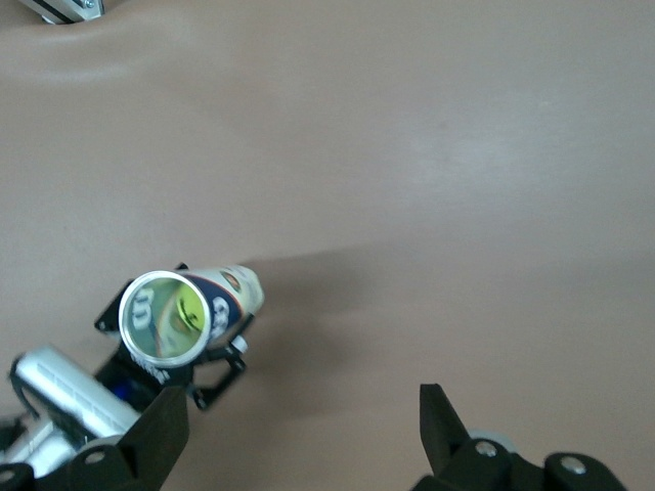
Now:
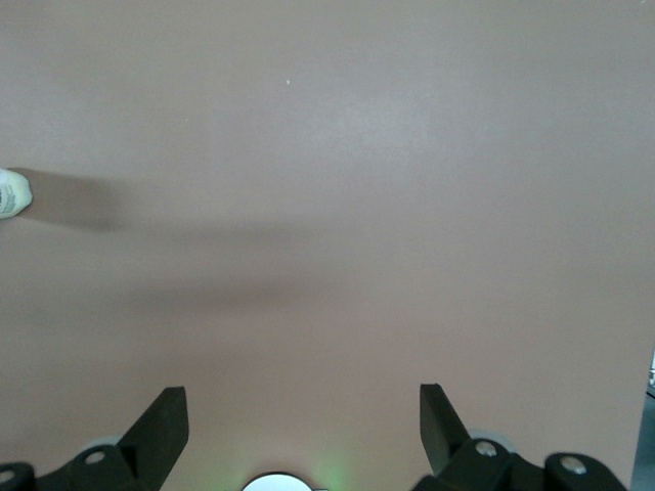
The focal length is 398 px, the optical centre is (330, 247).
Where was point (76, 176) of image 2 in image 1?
[307, 261]
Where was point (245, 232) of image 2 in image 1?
[516, 293]
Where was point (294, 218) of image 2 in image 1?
[576, 263]
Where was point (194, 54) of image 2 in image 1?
[427, 95]
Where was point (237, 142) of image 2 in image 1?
[492, 185]
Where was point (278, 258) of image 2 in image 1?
[564, 318]
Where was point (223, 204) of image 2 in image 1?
[485, 262]
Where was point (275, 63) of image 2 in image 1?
[524, 83]
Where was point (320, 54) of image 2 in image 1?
[578, 60]
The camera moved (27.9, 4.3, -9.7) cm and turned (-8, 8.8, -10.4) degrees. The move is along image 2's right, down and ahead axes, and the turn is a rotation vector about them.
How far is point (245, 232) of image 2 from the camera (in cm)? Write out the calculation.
In image 1: (516, 293)
Lens distortion: small
Corrected for the turn = (516, 293) rotated by (8, -8.8, 10.4) degrees = (439, 262)
Shift in x = 439 - 245 = 194 px
Pixels from centre = 439 - 330 = 109 px
Depth = (focal length * move right - pixels from centre * move ahead) / shift = (398 * 27.9 - 109 * (-9.7)) / 194 = (11104.2 - (-1057.3)) / 194 = 12161.5 / 194 = 62.7 cm
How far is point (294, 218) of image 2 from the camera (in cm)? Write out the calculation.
In image 1: (576, 263)
Lens distortion: small
Corrected for the turn = (576, 263) rotated by (8, -8.8, 10.4) degrees = (497, 244)
Shift in x = 497 - 294 = 203 px
Pixels from centre = 497 - 330 = 167 px
Depth = (focal length * move right - pixels from centre * move ahead) / shift = (398 * 27.9 - 167 * (-9.7)) / 203 = (11104.2 - (-1619.9)) / 203 = 12724.1 / 203 = 62.7 cm
